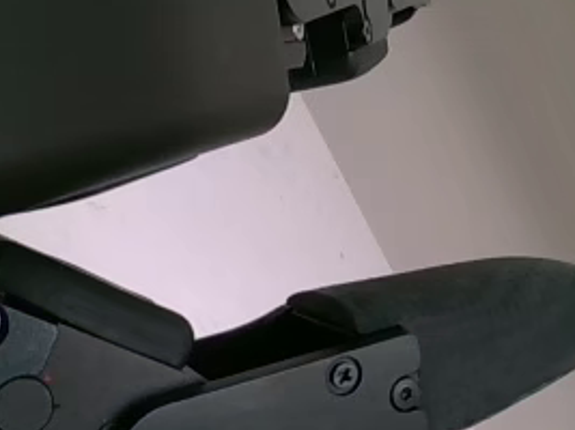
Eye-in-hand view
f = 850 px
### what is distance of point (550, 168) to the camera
57.0 cm

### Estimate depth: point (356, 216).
64.9 cm

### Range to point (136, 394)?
8.0 cm

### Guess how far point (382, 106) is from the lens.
61.4 cm

